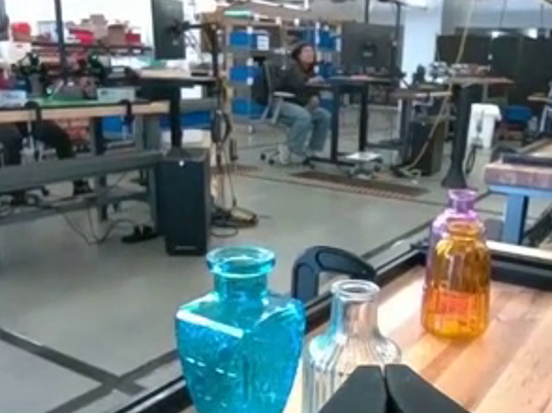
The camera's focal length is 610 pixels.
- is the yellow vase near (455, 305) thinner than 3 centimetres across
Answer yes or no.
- No
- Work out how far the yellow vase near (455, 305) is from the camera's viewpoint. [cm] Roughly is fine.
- 59 centimetres
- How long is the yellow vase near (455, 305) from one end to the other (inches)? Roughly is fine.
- 4 inches
